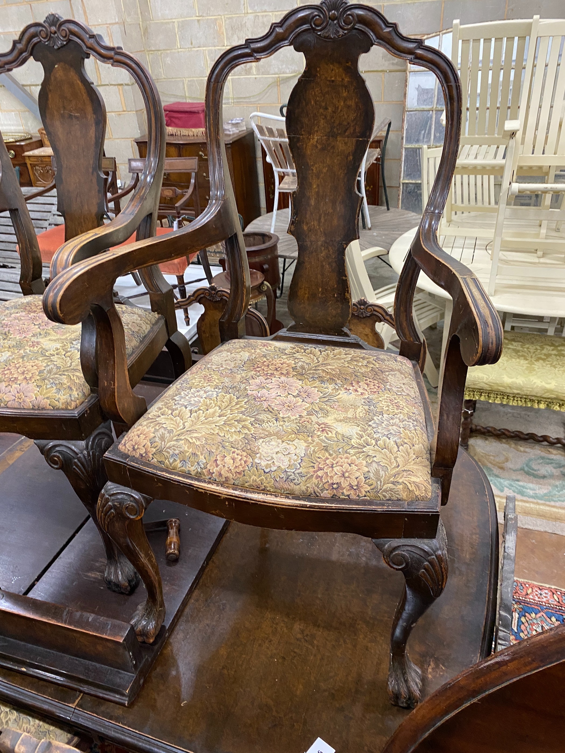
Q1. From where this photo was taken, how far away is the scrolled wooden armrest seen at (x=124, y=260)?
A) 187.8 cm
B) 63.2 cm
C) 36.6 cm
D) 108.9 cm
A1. D

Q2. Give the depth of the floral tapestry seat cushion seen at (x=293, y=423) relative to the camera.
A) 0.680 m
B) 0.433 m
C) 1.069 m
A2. C

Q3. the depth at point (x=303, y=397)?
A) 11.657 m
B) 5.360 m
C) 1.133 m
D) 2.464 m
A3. C

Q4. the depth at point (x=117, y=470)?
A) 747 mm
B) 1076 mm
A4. B

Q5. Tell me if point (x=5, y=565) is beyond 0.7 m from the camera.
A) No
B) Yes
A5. B

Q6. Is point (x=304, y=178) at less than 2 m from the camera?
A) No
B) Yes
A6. B

